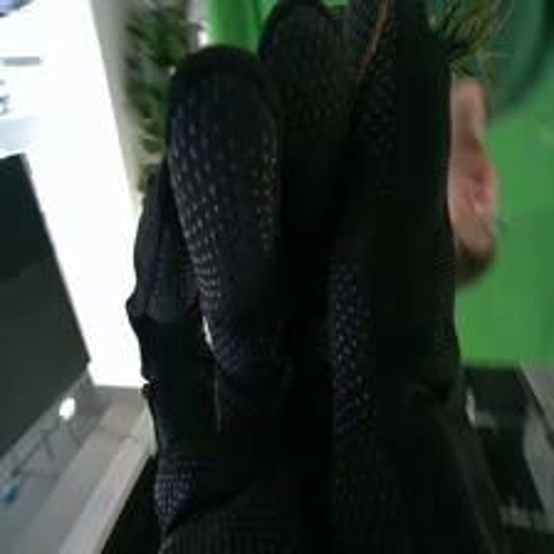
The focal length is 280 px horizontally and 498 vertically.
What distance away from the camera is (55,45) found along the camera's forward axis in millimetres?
2153

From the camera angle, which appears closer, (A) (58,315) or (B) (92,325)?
(A) (58,315)

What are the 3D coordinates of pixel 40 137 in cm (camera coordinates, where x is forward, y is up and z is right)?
(232.1, 65.0, -200.2)

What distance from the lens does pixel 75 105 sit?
7.418ft

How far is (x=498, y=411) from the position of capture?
2.495 metres

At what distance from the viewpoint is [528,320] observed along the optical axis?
1269mm

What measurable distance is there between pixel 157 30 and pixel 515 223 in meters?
2.647

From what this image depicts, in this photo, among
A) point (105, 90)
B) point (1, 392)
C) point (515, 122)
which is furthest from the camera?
point (105, 90)

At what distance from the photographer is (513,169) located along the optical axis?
45.89 inches

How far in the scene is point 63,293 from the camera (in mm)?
742

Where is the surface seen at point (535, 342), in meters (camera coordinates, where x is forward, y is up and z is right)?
(1.278, -0.175, 1.180)

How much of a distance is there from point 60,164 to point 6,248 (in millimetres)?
2182

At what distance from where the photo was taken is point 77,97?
2.248m

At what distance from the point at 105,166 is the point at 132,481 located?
1.552m

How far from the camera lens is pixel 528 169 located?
1.142m

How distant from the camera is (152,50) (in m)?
2.452

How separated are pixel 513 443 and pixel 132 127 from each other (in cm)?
382.2

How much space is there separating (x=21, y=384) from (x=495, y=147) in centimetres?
167.3

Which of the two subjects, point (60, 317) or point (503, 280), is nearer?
point (60, 317)

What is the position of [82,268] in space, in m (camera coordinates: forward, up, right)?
(2.576, 0.035, -1.829)

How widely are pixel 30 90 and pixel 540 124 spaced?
3.275 metres

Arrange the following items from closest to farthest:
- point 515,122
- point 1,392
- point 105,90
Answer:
1. point 1,392
2. point 515,122
3. point 105,90

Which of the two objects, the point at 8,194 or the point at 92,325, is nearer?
the point at 8,194
